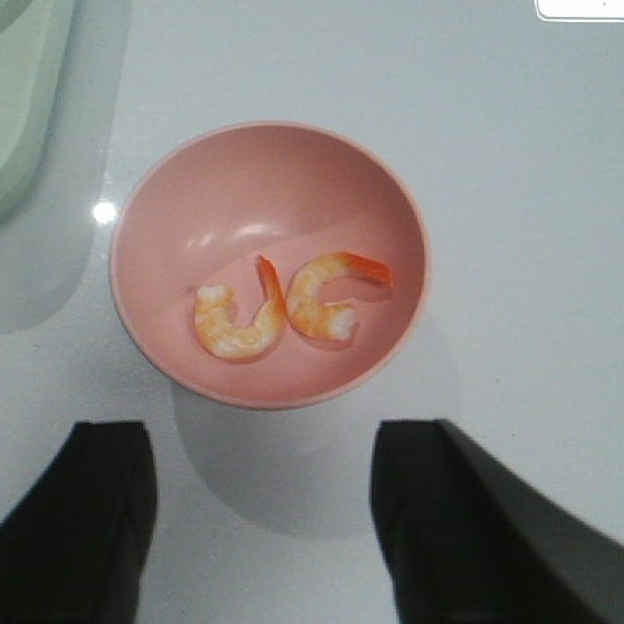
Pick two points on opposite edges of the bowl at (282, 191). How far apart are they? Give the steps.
Real size ≈ 13.6 cm
Edges: (111, 265), (428, 265)
Size in the image = 428 − 111 = 317 px
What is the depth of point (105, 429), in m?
0.106
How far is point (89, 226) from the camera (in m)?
0.350
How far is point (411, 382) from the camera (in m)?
0.310
